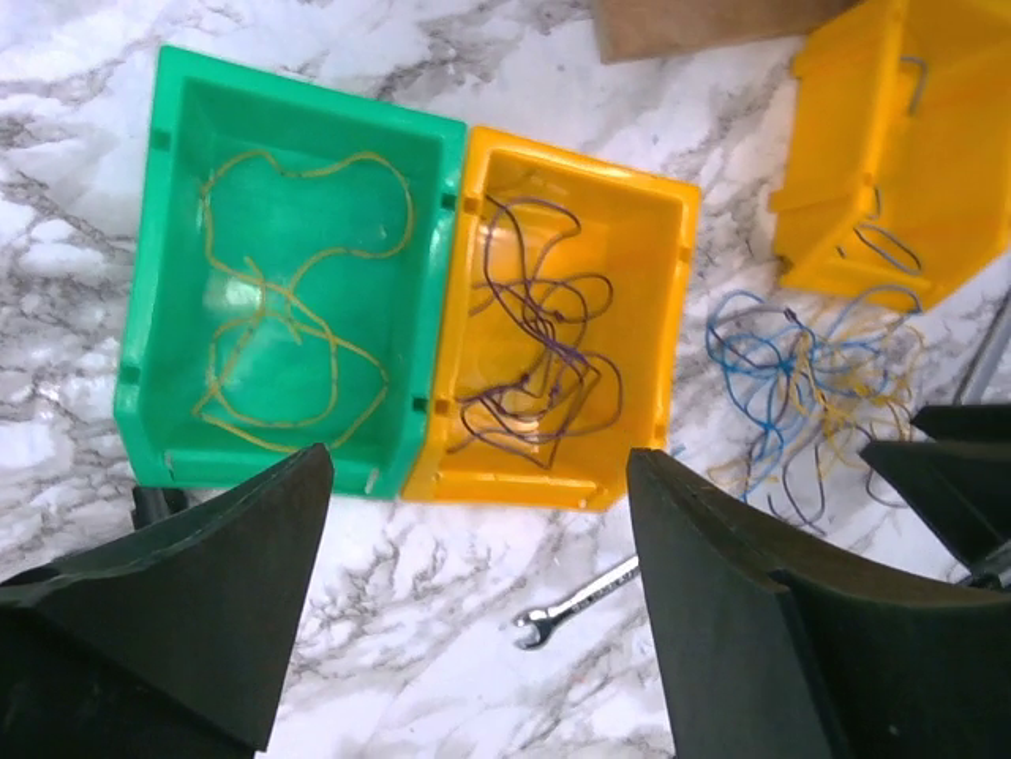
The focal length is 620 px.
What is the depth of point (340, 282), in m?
0.328
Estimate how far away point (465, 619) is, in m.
0.371
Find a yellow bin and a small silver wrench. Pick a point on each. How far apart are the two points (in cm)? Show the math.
Yellow bin: at (612, 269), depth ≈ 35.9 cm
Small silver wrench: at (542, 620), depth ≈ 38.5 cm
Gap across the image ≈ 21.7 cm
Depth gap = 38.5 - 35.9 = 2.6 cm
Straight-line distance = √(gap across the image² + depth gap²) = √(21.7² + 2.6²) = 21.9 cm
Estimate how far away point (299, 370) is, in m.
0.326
